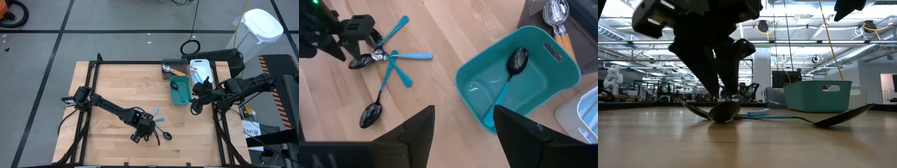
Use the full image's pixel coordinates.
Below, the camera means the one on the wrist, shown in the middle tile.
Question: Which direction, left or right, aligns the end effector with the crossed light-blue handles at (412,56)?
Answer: left

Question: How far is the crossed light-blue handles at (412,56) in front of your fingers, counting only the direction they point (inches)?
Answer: 11.3

